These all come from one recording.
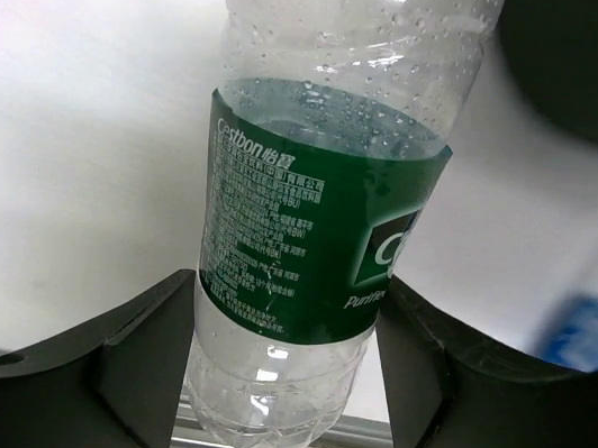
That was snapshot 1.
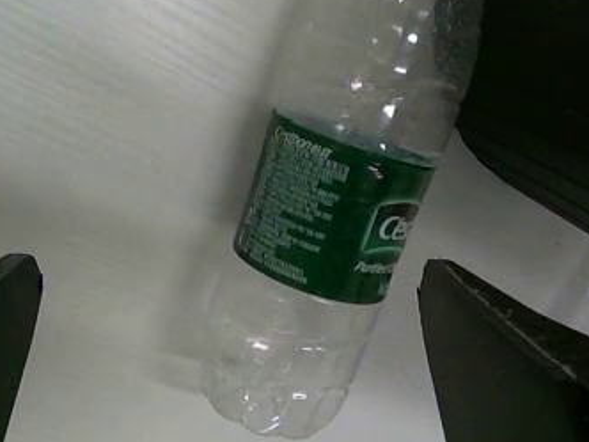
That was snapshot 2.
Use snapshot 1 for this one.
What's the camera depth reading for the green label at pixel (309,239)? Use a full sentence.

The green label at pixel (309,239) lies at roughly 10.1 centimeters from the camera.

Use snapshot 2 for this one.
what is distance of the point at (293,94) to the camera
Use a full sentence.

The distance between the lens and the point at (293,94) is 24.8 centimeters.

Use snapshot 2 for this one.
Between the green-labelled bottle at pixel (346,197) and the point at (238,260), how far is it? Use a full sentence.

Taking depth into account, the point at (238,260) and the green-labelled bottle at pixel (346,197) are 5.0 centimeters apart.

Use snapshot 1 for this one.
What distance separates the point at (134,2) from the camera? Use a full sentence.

The point at (134,2) lies at roughly 19.5 centimeters from the camera.

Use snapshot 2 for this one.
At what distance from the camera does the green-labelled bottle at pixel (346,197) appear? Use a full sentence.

Seen from the camera, the green-labelled bottle at pixel (346,197) lies at a depth of 23.9 centimeters.

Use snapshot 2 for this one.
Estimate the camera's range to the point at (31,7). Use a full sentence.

Along the camera's viewing axis, the point at (31,7) is 23.4 centimeters out.

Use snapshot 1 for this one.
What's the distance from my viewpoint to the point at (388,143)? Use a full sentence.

Relative to the camera, the point at (388,143) sits at a depth of 9.6 centimeters.

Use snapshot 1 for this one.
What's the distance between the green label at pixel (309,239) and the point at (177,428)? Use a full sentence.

Measured in 3D, the distance from the green label at pixel (309,239) to the point at (177,428) is 24.3 centimeters.

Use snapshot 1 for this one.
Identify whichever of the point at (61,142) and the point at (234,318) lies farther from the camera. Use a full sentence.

Comparing how far the point at (61,142) and the point at (234,318) are from the camera, the farther is the point at (61,142).

